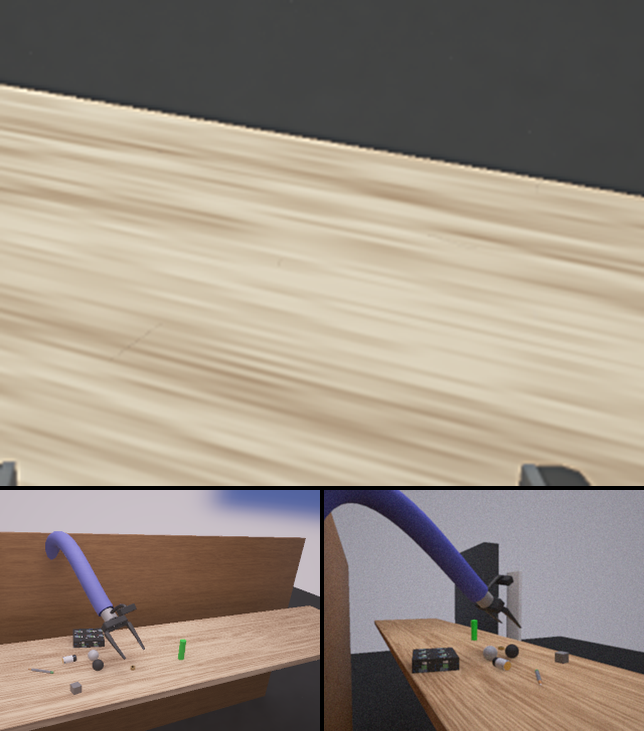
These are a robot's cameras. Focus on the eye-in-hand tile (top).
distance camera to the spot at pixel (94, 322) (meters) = 0.25
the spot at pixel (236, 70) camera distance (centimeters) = 143
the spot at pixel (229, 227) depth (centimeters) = 27
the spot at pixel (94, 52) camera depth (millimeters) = 1450
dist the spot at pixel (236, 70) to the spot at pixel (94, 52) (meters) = 0.25
